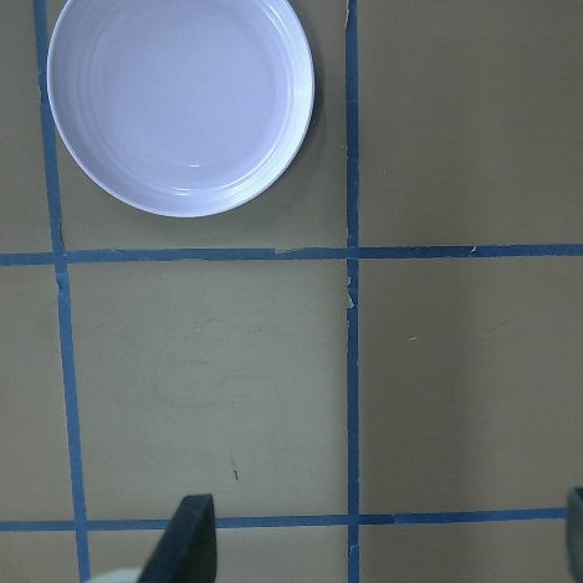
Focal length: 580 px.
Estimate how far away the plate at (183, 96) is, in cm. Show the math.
Physical span ≈ 19.7 cm
Opposite edges: (51, 107), (311, 107)
Span in pixels = 311 - 51 = 260 px
Distance = focal length × physical span / span in pixels = 580 × 19.7 / 260 = 43.9 cm
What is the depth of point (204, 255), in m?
0.482
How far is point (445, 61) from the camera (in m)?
0.462
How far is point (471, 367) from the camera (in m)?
0.501
